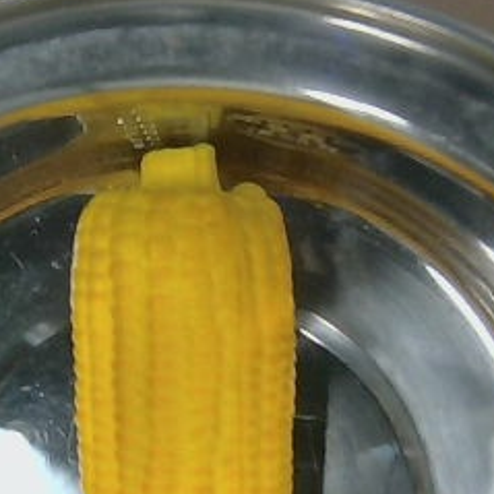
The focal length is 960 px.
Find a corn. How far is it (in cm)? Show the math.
Position in the image: (180, 261)
Endpoints: (83, 487), (290, 487)
Span in pixels = 290 - 83 = 207 px
Actual span ≈ 4.6 cm
Depth = focal length · actual span / span in pixels = 960 · 4.6 / 207 = 21.3 cm
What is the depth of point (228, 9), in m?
0.162
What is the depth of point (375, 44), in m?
0.161
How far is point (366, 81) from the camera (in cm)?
16.3
